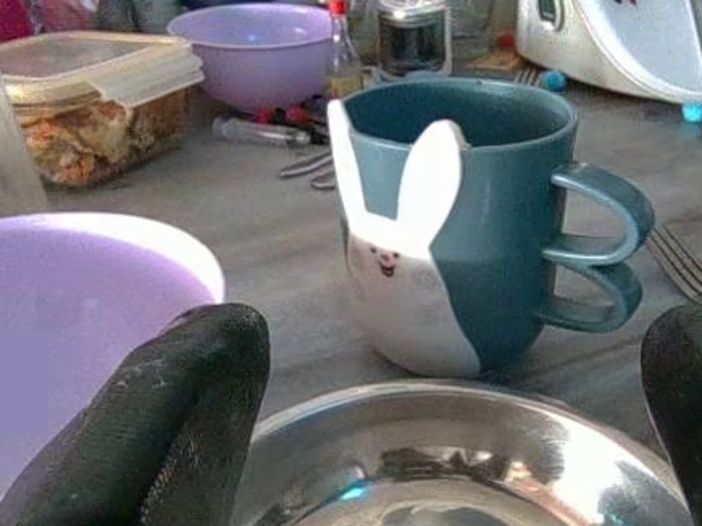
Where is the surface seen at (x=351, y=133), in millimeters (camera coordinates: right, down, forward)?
(1, -39, 197)

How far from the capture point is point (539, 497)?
6.93 inches

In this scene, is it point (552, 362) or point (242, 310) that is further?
point (552, 362)

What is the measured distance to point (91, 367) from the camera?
220mm

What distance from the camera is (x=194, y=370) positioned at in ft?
0.253

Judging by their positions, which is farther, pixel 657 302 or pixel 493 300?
pixel 657 302

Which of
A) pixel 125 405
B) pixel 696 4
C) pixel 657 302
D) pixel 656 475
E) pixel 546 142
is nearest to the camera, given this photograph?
pixel 125 405

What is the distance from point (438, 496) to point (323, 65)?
0.380 meters

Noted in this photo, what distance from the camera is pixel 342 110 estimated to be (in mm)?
202

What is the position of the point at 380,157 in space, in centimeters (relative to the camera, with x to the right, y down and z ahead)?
(0.9, -3.1, 19.2)

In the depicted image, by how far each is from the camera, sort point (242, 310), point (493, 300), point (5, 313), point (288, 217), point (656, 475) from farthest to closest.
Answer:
point (288, 217), point (5, 313), point (493, 300), point (656, 475), point (242, 310)

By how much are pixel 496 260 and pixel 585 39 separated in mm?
362

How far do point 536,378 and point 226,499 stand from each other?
6.65 inches

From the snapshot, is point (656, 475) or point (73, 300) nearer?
point (656, 475)

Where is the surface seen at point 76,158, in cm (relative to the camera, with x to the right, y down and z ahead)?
(-16.2, -6.2, 40.9)

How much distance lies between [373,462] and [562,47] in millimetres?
446

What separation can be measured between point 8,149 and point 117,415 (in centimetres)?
29.3

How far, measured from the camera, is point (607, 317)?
198 millimetres

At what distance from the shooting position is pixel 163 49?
42.5cm

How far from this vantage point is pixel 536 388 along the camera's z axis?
227 mm

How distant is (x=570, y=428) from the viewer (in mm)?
175

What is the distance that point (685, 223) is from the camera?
32.8cm

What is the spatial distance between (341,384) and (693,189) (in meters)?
0.257
